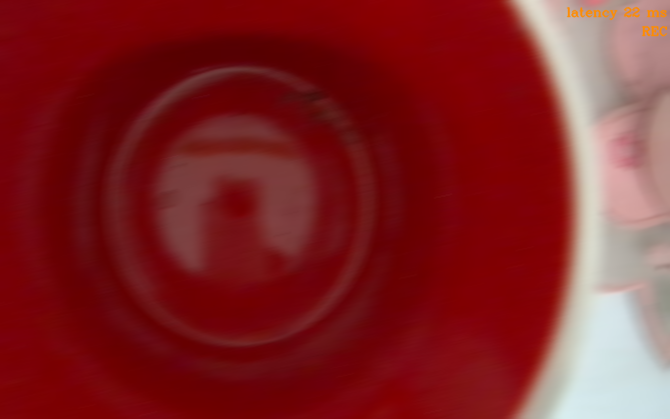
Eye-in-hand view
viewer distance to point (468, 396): 66 mm
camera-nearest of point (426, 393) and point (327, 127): Point (426, 393)
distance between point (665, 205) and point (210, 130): 146 mm
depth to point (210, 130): 121 mm
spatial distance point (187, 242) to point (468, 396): 82 mm
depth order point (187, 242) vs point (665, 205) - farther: Point (665, 205)
